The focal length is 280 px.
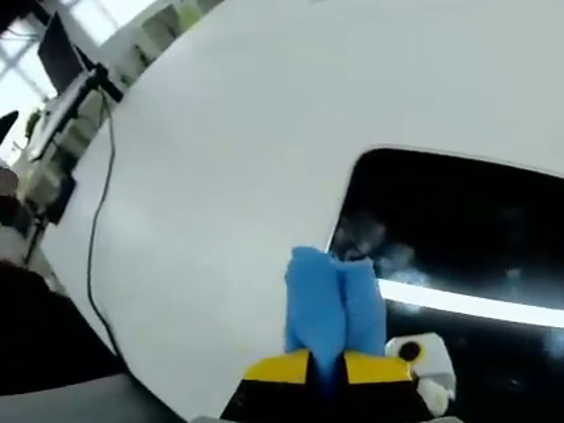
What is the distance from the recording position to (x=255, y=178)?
0.692 ft

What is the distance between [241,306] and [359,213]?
0.299 ft

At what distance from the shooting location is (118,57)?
11.524 ft

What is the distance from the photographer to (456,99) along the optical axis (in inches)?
6.70

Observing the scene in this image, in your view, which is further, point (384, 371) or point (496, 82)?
point (496, 82)

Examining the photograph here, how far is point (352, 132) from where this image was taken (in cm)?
19.4

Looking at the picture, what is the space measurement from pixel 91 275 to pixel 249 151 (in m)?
0.234

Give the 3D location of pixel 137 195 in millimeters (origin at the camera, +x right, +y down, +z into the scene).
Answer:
(-165, -21, 285)

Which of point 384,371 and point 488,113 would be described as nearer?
point 384,371

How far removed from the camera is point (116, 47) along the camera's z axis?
3.393 meters

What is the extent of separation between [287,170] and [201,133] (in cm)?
13.3

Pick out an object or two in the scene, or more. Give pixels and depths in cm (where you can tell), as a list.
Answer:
- black cable (91, 241)
- folded blue cleaning cloth (330, 298): 10.7 cm
- dark rectangular mirror (508, 301)
- white table (271, 79): 28.1 cm

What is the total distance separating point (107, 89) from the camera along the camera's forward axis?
725mm

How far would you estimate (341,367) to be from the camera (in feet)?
0.302

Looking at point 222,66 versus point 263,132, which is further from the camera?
point 222,66

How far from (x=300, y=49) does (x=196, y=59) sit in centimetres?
24.8

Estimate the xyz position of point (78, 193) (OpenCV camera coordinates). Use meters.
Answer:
(-0.375, -0.039, 0.408)

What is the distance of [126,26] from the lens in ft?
10.895
